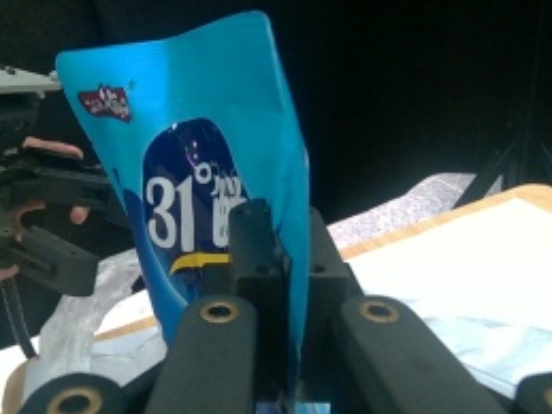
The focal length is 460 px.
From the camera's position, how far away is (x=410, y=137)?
1403mm

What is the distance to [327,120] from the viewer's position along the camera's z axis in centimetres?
126.2

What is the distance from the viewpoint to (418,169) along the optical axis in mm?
1476

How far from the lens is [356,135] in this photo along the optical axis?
132.0 cm

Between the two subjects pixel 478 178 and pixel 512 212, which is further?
pixel 478 178

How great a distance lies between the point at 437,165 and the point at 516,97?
0.296 meters

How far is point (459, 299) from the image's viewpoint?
384mm

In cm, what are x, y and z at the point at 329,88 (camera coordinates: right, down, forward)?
(13.5, -30.7, 122.2)

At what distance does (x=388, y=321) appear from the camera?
2.82 inches

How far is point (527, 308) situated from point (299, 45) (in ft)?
3.004

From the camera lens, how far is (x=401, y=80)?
1303mm

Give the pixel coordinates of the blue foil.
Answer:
(229,199)

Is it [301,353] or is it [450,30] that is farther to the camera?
[450,30]

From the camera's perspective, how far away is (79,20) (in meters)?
0.930

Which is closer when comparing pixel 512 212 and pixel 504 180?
pixel 512 212

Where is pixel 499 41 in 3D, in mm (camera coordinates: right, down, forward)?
(576, -429, 1262)

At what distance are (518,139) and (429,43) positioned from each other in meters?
0.368

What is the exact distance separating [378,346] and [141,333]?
374mm
